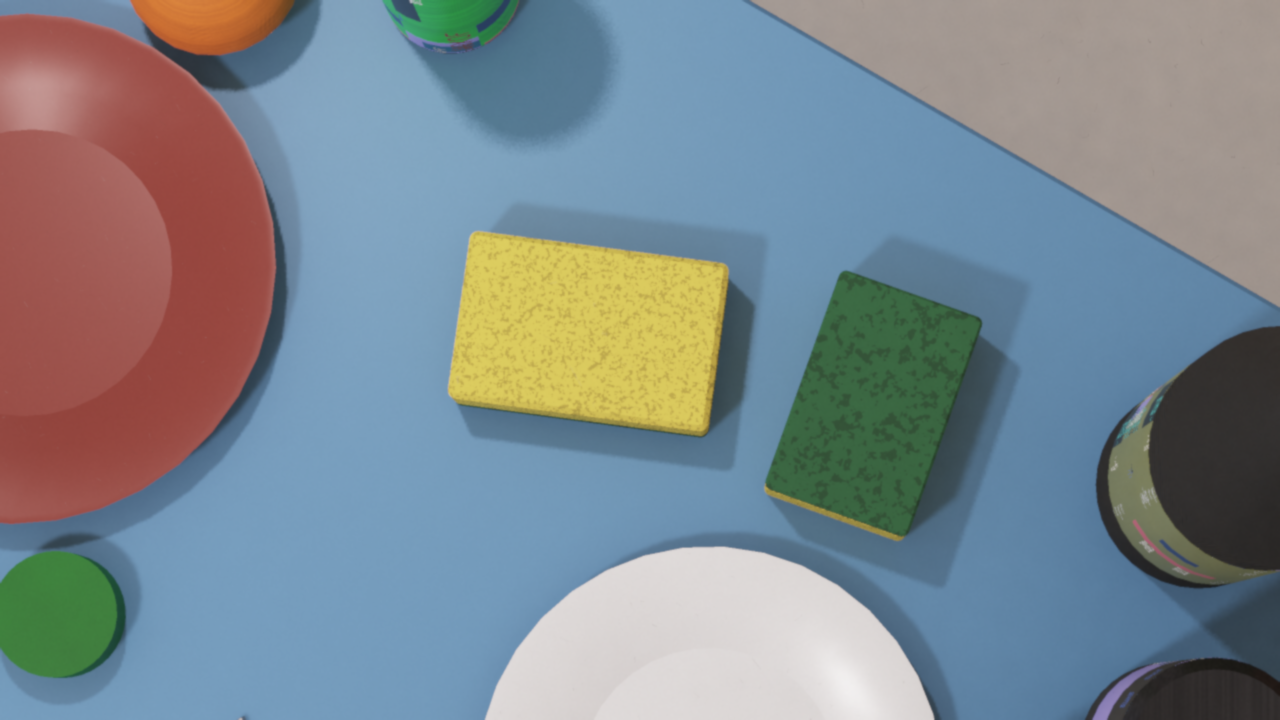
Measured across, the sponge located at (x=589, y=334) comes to sixty-four millimetres.
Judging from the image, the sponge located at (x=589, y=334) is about ninety-seven millimetres long.
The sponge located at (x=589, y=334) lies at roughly one thousand one hundred fifty-nine millimetres from the camera.
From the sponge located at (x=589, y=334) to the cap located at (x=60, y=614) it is two hundred twenty-two millimetres.
